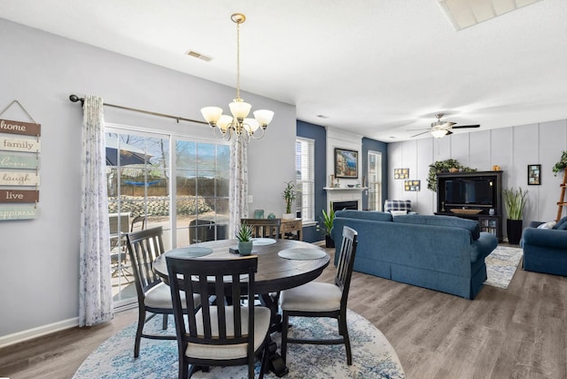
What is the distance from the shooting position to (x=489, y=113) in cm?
555

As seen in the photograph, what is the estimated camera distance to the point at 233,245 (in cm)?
270

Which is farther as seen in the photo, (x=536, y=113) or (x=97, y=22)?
(x=536, y=113)

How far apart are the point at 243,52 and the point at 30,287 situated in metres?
3.09

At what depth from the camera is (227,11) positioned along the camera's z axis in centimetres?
237

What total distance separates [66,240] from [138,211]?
0.73m

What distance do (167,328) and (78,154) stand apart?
1945 mm

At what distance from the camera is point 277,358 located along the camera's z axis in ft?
6.99

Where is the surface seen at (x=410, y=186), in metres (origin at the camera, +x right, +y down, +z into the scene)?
(3.87, -0.10, 8.66)

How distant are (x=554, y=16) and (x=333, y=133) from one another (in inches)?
185

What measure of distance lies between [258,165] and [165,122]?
5.12ft

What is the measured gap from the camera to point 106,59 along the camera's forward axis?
120 inches

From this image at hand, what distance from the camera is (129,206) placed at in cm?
328

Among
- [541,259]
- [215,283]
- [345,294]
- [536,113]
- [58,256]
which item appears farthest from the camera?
[536,113]

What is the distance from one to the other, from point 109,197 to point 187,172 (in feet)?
3.11

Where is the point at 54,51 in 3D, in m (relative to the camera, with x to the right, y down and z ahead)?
(-2.22, -1.33, 2.75)

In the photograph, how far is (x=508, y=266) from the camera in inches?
185

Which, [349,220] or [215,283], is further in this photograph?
[349,220]

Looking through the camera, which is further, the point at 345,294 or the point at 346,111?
the point at 346,111

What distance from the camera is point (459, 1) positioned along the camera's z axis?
7.28 ft

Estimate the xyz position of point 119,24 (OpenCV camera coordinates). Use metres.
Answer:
(-1.48, -1.49, 2.57)

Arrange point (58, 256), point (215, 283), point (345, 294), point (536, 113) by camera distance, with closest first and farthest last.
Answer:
1. point (215, 283)
2. point (345, 294)
3. point (58, 256)
4. point (536, 113)

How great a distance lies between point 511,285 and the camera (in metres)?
3.83
